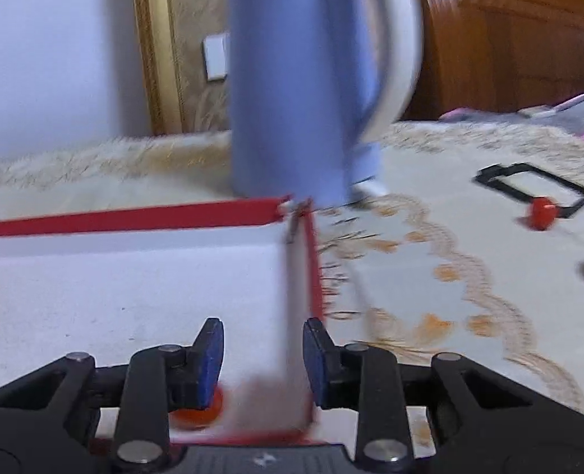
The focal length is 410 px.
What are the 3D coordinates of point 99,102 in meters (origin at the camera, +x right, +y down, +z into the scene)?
(-0.430, -0.304, 0.838)

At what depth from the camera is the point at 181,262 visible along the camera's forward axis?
284 millimetres

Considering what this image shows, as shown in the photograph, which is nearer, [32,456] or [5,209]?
[32,456]

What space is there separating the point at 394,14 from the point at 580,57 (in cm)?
121.2

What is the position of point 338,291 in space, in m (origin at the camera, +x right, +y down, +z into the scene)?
(0.029, 0.033, 0.256)

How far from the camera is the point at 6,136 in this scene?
0.797m

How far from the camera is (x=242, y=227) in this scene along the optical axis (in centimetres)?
29.5

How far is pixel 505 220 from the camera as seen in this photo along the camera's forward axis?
326 mm

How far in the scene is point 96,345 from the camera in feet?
0.704

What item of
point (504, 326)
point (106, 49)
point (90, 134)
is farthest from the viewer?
point (90, 134)

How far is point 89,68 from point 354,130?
742mm

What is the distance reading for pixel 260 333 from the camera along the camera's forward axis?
0.734 feet

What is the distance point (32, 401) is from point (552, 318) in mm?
257

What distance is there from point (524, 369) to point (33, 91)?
1.001 metres

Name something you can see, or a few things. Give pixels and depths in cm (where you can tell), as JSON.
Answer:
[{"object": "small red tomato", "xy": [209, 414]}, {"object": "blue kettle", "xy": [297, 79], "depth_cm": 31.3}, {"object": "red box", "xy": [100, 225], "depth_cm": 29.2}]

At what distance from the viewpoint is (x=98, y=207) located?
386 millimetres

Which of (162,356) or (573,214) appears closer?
(162,356)

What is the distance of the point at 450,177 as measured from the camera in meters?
0.410
